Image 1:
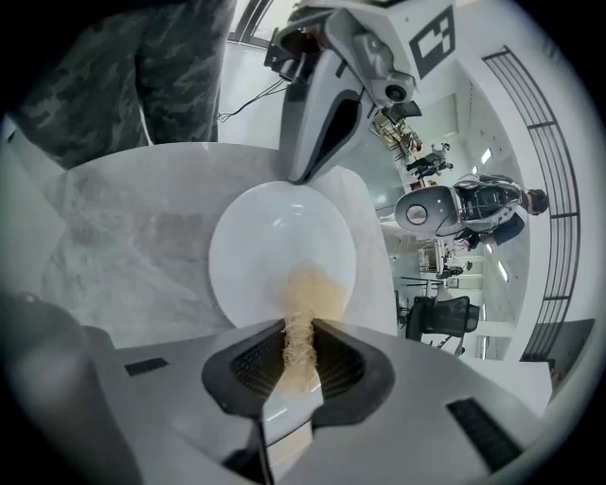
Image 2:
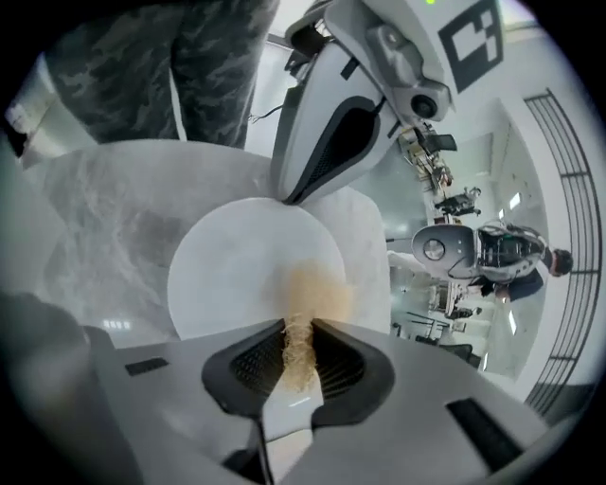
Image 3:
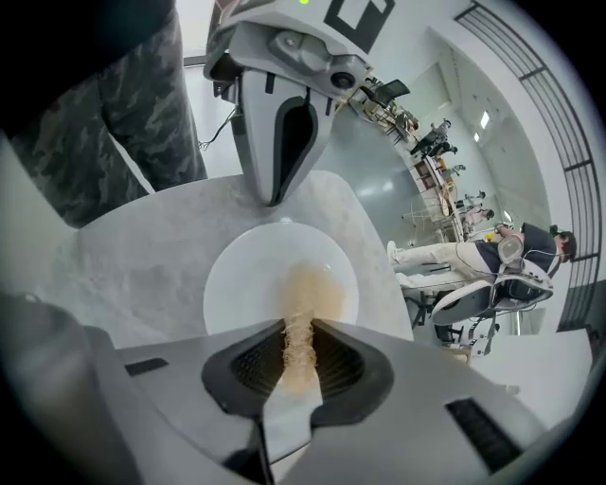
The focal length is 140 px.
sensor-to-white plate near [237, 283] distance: 117 mm.
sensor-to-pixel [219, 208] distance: 126 mm.
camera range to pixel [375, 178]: 1695 mm.
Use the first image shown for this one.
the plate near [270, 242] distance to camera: 133 mm.
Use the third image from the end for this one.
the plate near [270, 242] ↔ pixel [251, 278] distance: 38 mm.
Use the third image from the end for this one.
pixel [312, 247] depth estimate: 149 mm.
